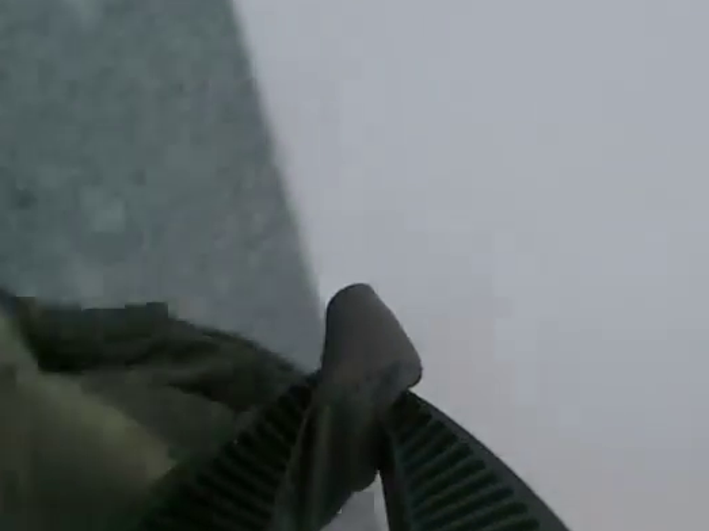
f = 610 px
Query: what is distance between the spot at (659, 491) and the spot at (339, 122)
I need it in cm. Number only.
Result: 30.6
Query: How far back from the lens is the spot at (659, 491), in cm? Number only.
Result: 35.0
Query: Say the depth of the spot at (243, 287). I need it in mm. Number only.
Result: 396
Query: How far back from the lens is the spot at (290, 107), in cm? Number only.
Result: 42.8
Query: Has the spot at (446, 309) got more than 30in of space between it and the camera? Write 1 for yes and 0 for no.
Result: 0
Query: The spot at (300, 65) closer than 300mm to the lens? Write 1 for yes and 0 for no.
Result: 0
